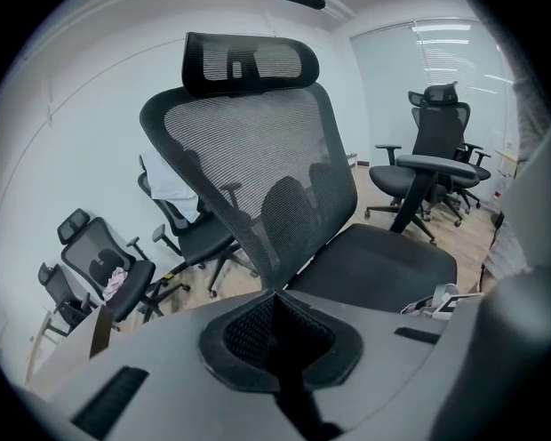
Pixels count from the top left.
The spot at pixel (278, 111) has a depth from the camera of 277 mm.
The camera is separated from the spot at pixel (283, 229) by 298 mm.
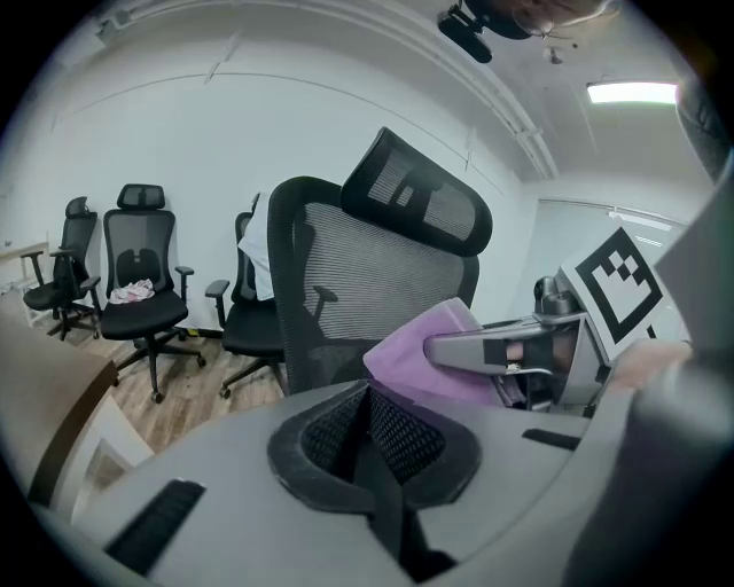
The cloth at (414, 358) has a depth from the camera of 159 mm.
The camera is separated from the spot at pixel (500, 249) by 1882 mm.
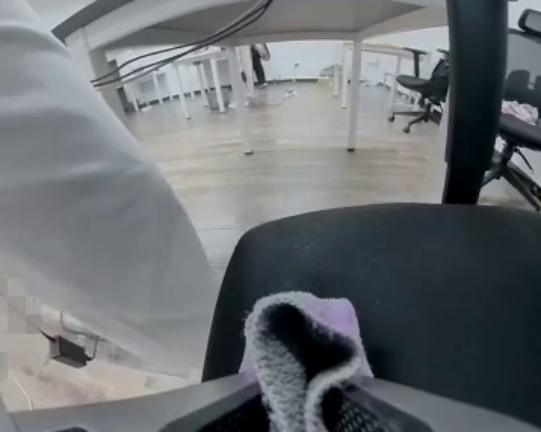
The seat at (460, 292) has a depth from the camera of 114 mm.
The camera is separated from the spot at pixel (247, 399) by 66 mm.
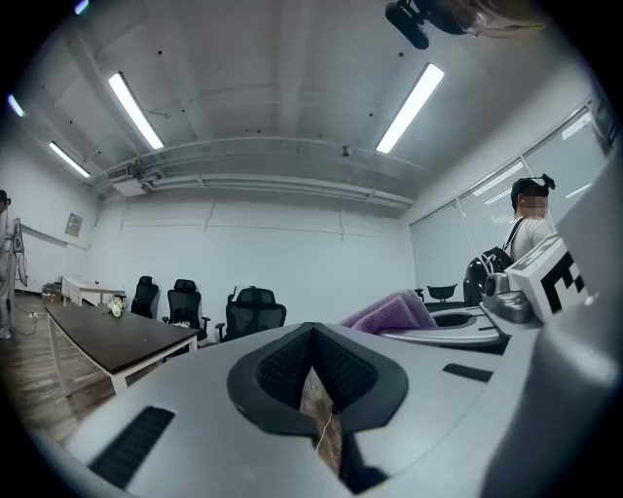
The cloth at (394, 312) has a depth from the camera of 125 mm.
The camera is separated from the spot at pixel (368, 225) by 2754 mm.
